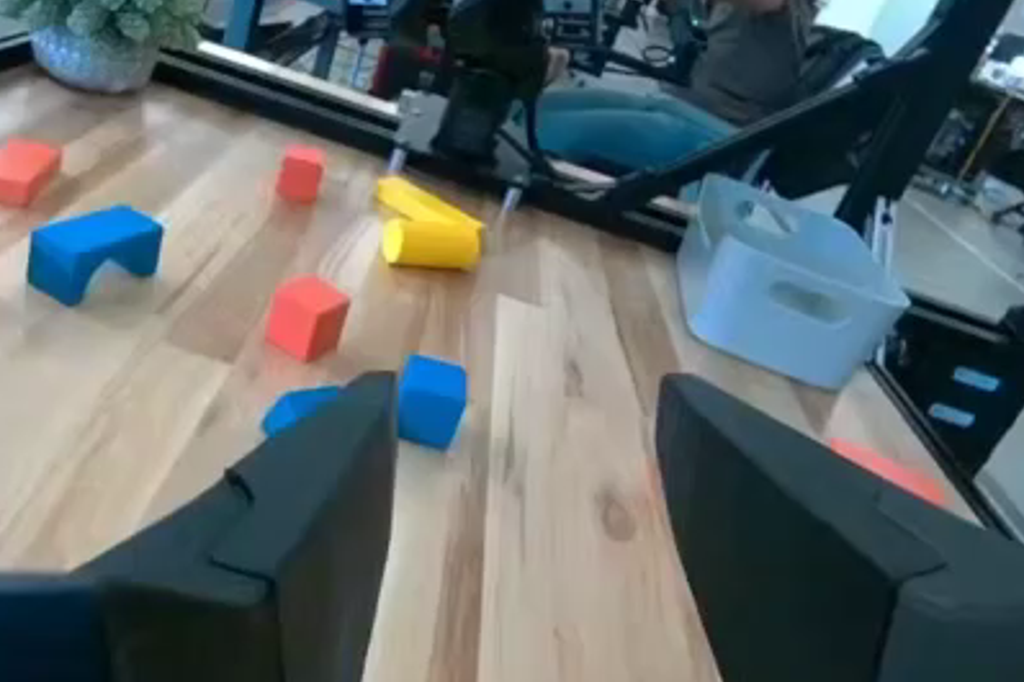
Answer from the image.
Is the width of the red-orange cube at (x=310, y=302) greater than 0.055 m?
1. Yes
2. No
2.
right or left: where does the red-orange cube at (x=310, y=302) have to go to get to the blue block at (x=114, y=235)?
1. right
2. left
2.
